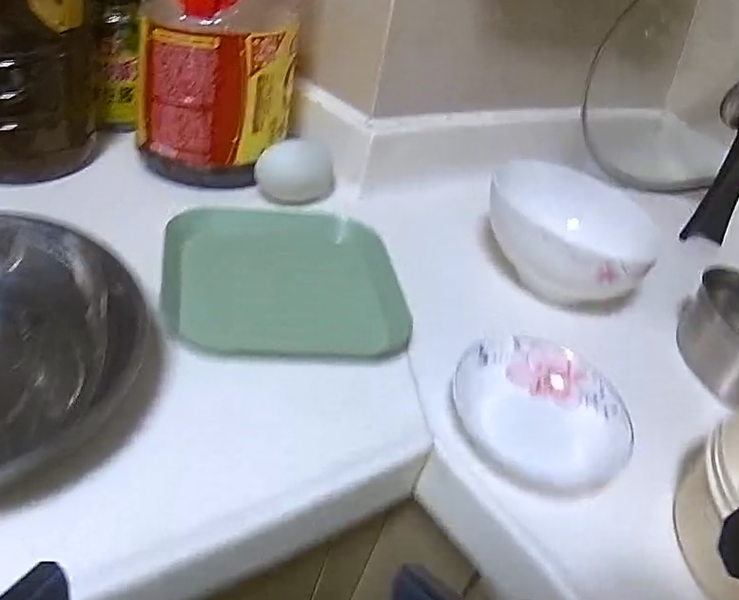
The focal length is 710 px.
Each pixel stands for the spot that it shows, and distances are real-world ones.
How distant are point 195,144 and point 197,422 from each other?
22.8 centimetres

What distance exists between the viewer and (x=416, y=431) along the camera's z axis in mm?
352

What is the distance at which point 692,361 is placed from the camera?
459mm

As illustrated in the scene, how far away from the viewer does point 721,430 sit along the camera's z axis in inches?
13.21

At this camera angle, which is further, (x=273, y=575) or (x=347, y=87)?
(x=347, y=87)

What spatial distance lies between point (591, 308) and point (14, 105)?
1.392ft

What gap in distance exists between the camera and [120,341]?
0.314 m

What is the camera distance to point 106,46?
20.02 inches

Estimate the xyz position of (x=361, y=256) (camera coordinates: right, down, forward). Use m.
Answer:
(-0.005, -0.029, 0.470)

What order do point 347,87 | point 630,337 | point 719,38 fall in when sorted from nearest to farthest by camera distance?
point 630,337 < point 347,87 < point 719,38

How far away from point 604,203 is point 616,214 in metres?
0.013

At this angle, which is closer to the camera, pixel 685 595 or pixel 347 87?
pixel 685 595

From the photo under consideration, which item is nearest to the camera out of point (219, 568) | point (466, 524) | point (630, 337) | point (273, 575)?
point (219, 568)

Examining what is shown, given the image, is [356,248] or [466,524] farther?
[356,248]

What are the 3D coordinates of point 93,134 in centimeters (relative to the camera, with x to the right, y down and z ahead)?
(-20.4, -13.2, 50.6)

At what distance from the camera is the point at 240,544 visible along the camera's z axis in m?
0.284

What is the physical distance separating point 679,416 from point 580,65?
1.204 feet

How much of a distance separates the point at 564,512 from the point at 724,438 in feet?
0.323

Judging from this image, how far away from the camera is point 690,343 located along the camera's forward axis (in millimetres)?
463

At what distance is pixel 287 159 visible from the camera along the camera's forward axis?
0.485 meters

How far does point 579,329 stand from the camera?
46.4cm

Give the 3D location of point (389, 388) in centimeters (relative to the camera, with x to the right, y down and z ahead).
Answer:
(1.1, 4.6, 37.3)

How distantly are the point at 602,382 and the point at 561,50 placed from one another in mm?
355
